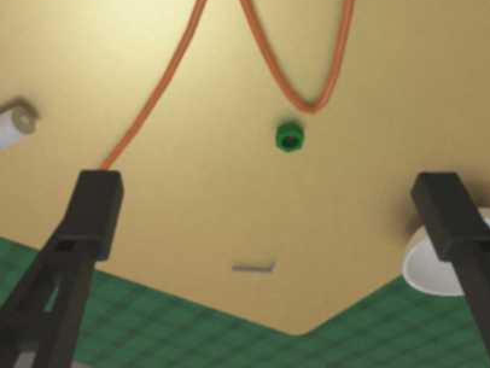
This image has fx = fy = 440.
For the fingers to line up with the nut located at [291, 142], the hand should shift 3 centimetres to the right.
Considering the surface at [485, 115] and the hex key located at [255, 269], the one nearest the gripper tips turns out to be the surface at [485, 115].
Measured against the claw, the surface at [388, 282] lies right.
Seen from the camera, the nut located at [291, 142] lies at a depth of 28 centimetres.
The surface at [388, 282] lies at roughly 39 centimetres from the camera.
